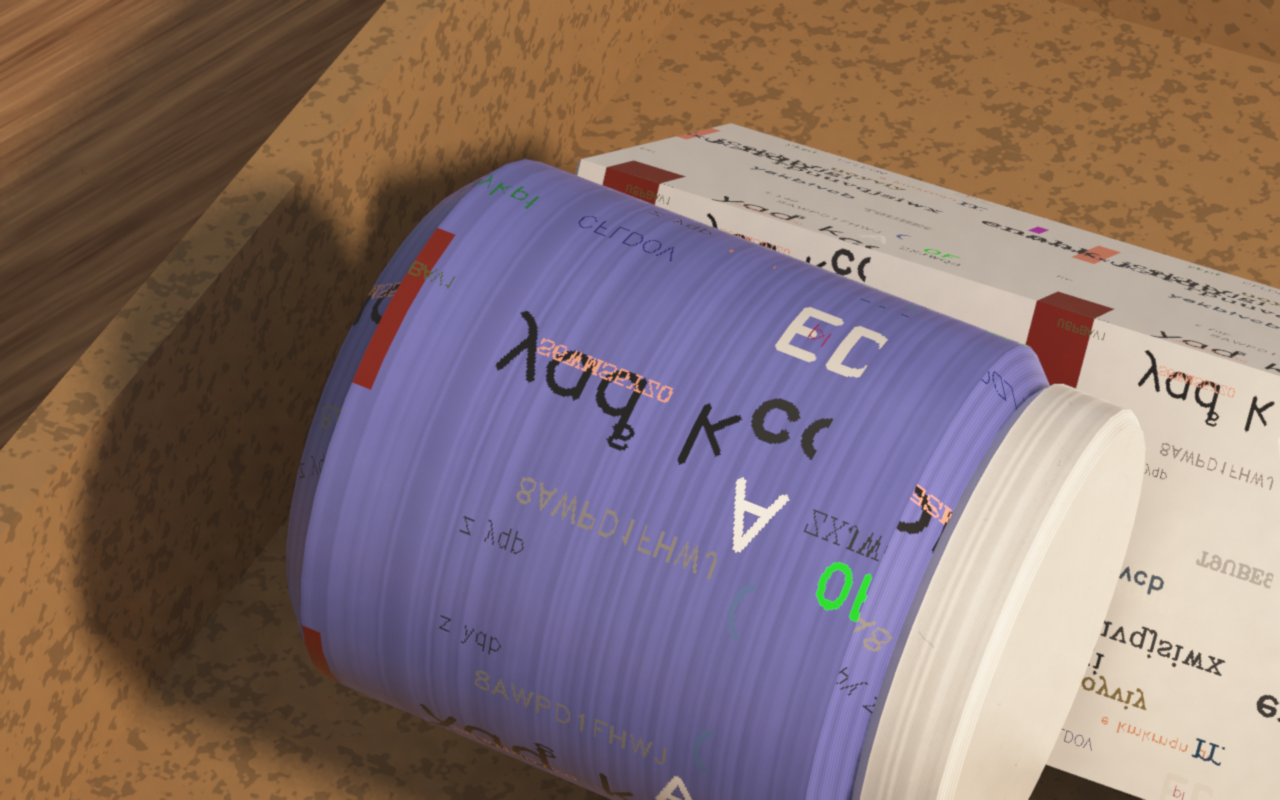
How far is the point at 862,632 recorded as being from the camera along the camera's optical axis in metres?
0.554

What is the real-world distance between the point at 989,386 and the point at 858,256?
7.1 cm

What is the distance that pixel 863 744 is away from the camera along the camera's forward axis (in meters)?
0.562

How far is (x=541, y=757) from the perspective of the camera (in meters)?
0.593

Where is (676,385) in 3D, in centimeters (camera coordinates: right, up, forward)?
(0.5, 0.2, 56.8)

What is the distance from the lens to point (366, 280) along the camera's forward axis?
28.90 inches

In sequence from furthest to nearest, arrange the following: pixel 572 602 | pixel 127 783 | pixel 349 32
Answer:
pixel 349 32, pixel 127 783, pixel 572 602

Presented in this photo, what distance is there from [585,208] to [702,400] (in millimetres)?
44

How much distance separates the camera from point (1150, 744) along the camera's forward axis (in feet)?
2.072

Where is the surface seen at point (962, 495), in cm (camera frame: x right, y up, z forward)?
(4.6, -1.4, 56.1)

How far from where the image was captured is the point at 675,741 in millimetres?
570

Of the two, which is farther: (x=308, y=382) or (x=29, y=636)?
(x=308, y=382)

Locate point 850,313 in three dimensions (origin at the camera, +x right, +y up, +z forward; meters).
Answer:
(0.031, 0.013, 0.581)

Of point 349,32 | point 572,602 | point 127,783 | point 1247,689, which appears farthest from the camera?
point 349,32

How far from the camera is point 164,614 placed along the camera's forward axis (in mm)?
697

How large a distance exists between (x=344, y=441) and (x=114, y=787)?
0.136 metres

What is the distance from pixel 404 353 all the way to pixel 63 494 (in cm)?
9.7

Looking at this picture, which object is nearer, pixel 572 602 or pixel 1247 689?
pixel 572 602

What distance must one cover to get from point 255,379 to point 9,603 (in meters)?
0.079

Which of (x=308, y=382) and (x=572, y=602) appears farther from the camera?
(x=308, y=382)

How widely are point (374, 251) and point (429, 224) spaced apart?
0.143 m

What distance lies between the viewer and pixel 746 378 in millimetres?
568

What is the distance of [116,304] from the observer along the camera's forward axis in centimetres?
78.2
